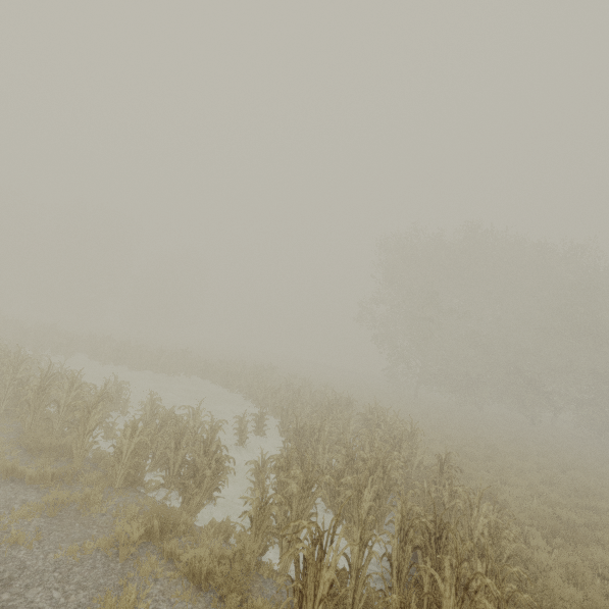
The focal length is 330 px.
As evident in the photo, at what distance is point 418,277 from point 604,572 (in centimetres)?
2605

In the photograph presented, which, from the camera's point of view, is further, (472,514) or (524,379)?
(524,379)

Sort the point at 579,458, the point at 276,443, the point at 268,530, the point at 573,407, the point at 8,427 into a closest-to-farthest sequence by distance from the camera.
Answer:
the point at 268,530
the point at 8,427
the point at 276,443
the point at 579,458
the point at 573,407

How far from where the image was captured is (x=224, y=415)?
56.9 ft

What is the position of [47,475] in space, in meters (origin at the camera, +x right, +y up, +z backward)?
(-5.29, -3.53, -6.48)

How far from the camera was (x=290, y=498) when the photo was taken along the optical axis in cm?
703

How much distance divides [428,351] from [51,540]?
2897 centimetres

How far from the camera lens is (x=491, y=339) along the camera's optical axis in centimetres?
3051

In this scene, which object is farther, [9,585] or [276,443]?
[276,443]

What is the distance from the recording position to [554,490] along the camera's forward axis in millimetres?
12347

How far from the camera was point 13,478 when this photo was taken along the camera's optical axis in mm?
6477

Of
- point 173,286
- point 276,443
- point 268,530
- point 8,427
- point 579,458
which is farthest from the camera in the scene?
point 173,286

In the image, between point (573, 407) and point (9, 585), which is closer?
point (9, 585)

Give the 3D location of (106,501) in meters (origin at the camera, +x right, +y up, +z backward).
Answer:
(-3.89, -3.87, -6.21)

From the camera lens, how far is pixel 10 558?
4523 millimetres

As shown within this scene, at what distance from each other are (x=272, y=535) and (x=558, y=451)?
20018mm
